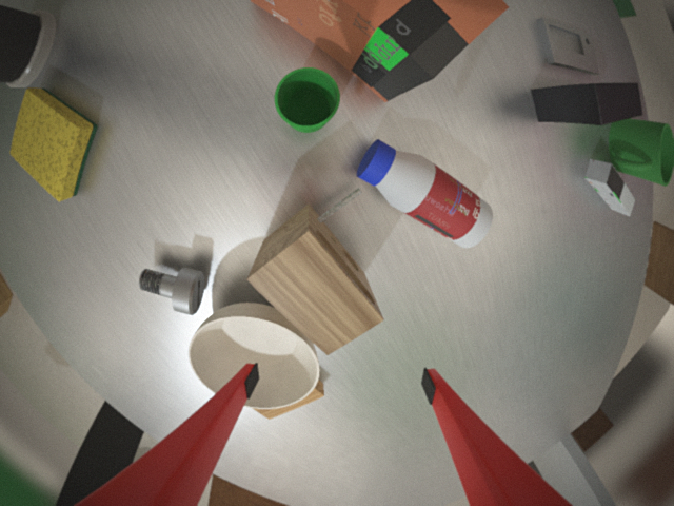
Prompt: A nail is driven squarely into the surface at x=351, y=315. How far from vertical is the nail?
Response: 0°.

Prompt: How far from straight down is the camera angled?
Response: 23°.

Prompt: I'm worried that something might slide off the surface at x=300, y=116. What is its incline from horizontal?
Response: 0°.

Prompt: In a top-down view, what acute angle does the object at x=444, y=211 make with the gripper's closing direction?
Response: 27°.

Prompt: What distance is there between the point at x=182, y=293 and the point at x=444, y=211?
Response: 0.20 meters.

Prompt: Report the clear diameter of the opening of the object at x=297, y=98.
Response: 0.03 meters.

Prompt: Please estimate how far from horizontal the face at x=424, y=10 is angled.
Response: 0°.

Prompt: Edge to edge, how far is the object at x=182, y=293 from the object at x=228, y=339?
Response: 0.01 meters.

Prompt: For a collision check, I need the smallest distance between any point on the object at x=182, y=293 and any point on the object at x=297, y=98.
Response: 0.13 meters.

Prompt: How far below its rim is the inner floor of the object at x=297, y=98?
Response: 0.05 meters.

